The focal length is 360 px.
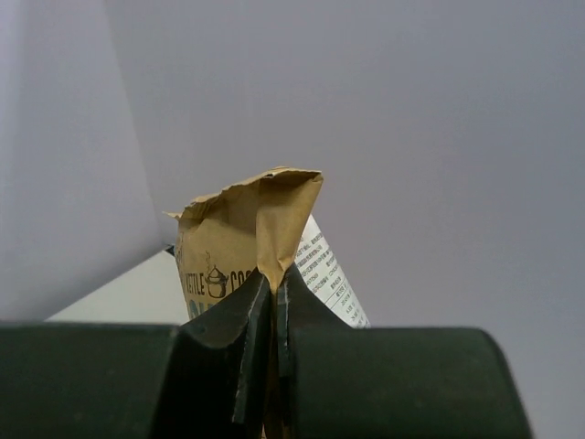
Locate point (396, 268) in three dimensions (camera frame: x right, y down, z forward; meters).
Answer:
(0.176, 0.074, 0.610)

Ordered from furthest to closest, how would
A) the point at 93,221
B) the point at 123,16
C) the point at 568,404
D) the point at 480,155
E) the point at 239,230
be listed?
the point at 93,221 > the point at 123,16 > the point at 568,404 > the point at 480,155 > the point at 239,230

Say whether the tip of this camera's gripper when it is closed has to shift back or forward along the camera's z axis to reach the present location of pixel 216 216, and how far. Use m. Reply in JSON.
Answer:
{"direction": "forward", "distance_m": 0.036}

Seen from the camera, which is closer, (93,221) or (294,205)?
(294,205)

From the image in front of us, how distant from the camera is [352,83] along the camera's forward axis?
0.518 m

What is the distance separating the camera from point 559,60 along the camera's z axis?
14.45 inches

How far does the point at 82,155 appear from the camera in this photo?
2.695 ft

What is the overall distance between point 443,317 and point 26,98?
34.74 inches

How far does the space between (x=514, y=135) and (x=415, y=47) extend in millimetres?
162

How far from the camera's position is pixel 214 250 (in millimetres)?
186

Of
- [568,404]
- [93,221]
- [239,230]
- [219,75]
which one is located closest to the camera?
[239,230]

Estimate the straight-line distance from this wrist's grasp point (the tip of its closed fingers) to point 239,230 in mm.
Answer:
33

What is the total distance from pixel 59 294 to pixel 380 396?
1060 mm

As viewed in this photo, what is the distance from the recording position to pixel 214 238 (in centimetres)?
18.6

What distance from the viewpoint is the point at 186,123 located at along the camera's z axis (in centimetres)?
78.4

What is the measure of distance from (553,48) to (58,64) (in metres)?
0.841

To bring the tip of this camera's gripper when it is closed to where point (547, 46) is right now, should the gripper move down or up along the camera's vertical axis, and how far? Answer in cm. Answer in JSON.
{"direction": "up", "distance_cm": 20.3}

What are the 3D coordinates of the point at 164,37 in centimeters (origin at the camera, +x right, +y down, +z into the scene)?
(-25.7, -37.5, 71.2)

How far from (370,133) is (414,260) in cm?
21.3

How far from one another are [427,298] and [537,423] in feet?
0.845

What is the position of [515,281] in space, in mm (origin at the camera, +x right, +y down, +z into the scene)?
(306, 77, 487)

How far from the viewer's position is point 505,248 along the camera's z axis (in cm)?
47.8

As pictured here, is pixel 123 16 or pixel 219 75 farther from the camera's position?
pixel 123 16

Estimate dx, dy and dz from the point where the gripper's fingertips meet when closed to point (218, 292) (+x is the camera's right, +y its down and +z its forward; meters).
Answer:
(-0.031, 0.018, 0.033)

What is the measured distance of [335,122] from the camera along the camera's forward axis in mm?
563

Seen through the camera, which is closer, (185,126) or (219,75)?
(219,75)

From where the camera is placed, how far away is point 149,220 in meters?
1.033
